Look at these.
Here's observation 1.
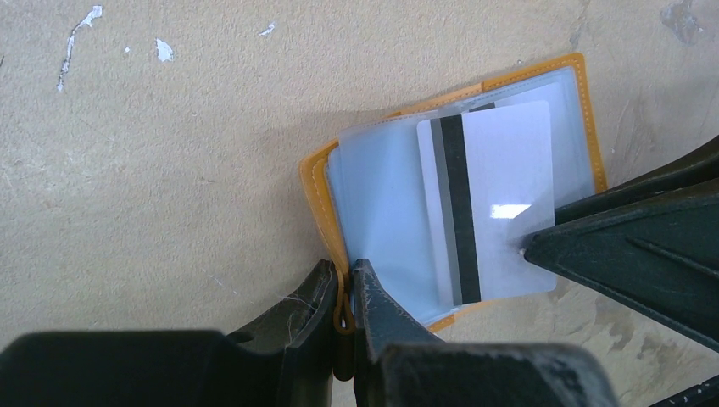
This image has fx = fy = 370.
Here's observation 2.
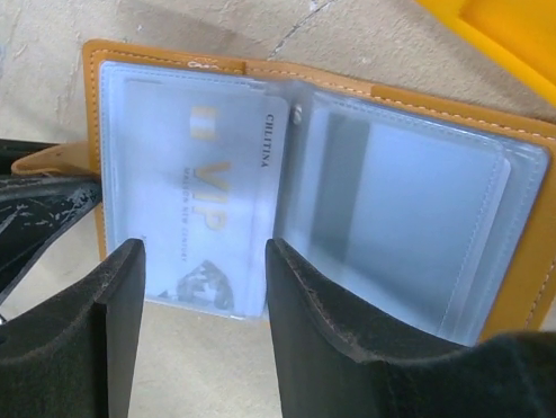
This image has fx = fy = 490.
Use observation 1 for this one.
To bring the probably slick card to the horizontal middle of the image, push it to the left.
